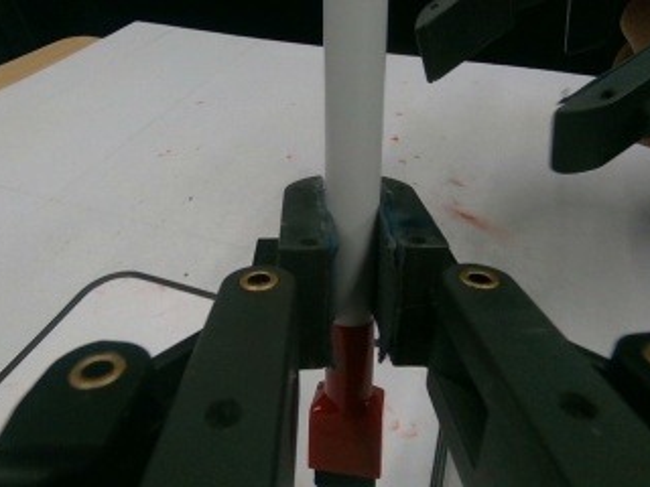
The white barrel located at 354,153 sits 3.1 inches from the camera.
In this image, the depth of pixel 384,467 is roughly 5.5 inches.
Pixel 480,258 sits 8.5 inches from the camera.
